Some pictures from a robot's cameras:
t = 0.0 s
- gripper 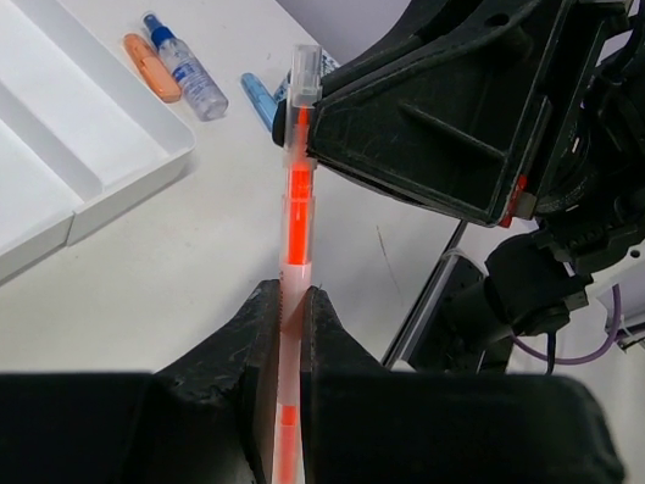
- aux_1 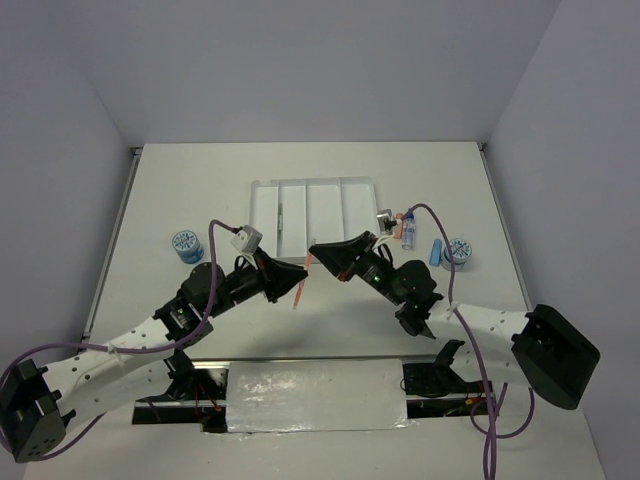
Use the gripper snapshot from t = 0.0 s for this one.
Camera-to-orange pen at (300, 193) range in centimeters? Approx. 13.3 cm.
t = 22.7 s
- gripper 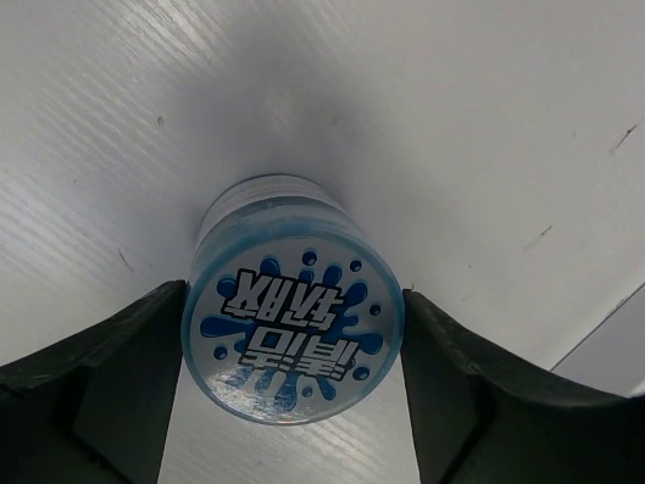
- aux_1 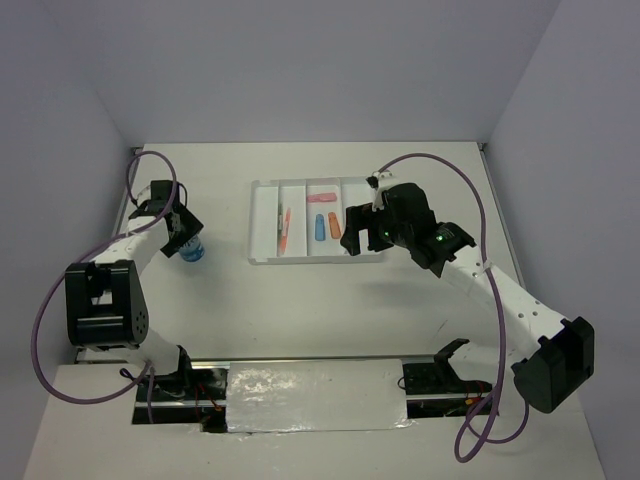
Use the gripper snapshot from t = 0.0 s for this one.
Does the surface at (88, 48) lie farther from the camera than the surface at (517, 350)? No.
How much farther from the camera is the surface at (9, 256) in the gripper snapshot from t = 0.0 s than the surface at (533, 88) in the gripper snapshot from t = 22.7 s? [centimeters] 9.1 cm.
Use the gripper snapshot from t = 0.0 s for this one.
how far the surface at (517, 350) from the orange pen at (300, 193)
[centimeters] Approx. 52.6 cm.
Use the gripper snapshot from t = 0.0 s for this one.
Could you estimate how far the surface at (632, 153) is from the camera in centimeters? Approx. 23.9 cm.
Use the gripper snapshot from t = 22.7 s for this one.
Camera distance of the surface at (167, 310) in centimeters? Approx. 12.5 cm.
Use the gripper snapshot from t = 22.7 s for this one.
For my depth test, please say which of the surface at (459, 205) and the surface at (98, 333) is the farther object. The surface at (459, 205).
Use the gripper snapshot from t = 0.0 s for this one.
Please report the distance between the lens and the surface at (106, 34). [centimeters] Approx. 47.0 cm.
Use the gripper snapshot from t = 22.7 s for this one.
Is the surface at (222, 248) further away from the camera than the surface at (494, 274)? No.
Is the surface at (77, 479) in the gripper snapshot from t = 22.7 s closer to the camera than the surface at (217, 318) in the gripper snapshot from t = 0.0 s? Yes.
